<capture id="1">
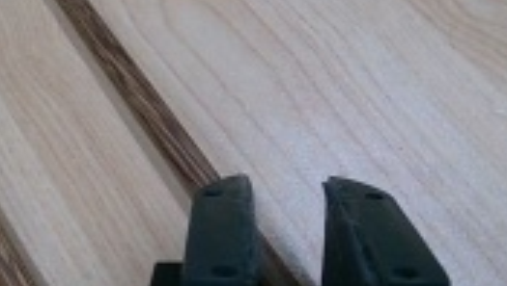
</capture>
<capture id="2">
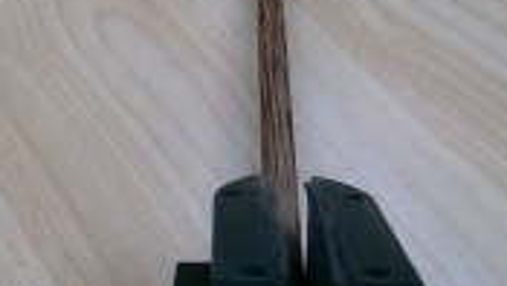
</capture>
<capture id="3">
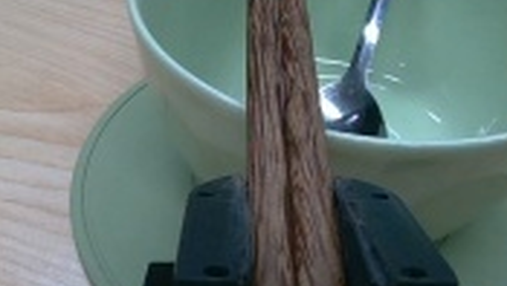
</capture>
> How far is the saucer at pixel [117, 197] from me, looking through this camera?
194 mm
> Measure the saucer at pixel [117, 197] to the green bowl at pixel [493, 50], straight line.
124 mm
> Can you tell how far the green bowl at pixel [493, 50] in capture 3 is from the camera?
198 mm
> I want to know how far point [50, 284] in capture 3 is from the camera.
174 mm
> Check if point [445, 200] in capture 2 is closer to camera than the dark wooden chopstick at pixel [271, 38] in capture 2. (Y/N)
Y
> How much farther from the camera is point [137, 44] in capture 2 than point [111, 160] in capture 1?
36 mm
